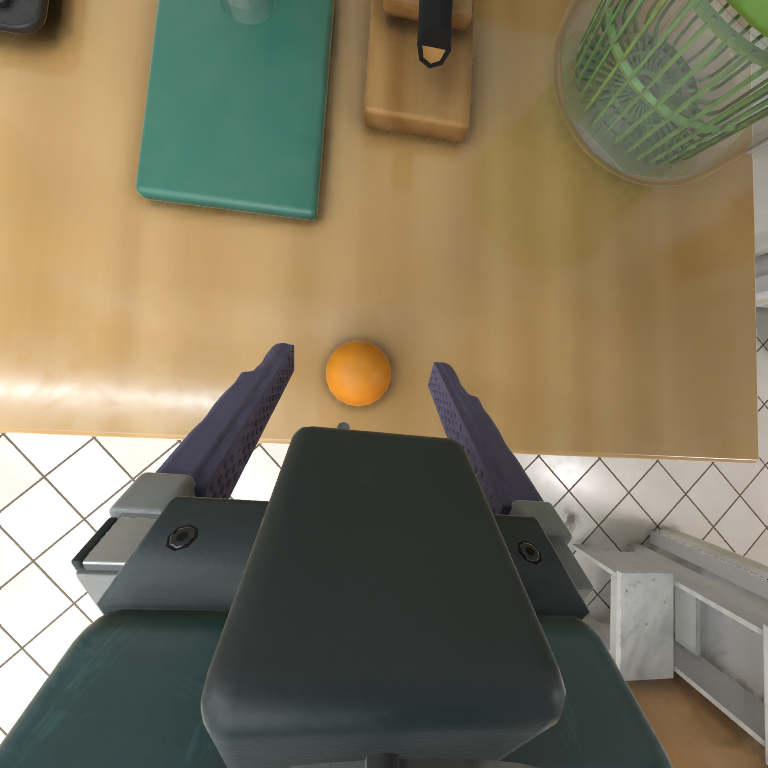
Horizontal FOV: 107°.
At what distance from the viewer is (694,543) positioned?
3.818ft

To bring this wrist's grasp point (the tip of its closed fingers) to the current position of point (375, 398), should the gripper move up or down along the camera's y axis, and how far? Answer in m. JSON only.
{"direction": "down", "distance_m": 0.023}

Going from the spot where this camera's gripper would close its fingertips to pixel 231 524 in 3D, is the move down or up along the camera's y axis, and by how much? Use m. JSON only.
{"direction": "down", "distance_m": 0.038}

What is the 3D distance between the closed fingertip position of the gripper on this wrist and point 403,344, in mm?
107

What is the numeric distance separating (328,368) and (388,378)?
53 millimetres

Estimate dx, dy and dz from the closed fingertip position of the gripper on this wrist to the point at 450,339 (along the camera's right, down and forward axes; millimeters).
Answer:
(76, -32, 104)

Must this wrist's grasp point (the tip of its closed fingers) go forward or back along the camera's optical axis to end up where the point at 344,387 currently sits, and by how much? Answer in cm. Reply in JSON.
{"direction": "forward", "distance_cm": 6.6}

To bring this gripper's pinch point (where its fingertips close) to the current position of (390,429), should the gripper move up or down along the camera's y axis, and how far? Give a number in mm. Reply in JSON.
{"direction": "down", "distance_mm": 53}

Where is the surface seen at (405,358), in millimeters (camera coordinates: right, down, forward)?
(20, -24, 266)

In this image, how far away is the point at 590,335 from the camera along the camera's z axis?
0.289 metres

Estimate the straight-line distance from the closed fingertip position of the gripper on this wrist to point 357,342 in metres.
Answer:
0.084

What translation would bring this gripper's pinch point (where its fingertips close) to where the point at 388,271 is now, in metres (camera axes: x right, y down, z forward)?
(0.016, -0.096, 0.101)

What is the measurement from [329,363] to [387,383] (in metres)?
0.053

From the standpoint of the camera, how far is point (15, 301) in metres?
0.232

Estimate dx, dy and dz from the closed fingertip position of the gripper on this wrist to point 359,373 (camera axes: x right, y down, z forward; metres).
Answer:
(-0.008, 0.002, 0.062)

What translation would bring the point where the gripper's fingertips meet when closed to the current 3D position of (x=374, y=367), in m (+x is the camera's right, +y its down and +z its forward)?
(0.004, -0.003, 0.066)

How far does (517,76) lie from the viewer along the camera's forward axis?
0.969 ft

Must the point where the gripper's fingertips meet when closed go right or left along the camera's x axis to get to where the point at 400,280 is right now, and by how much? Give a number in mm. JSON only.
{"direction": "right", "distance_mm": 27}

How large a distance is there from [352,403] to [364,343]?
0.176ft

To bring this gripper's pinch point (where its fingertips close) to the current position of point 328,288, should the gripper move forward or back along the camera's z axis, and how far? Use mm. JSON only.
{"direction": "forward", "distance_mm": 93}
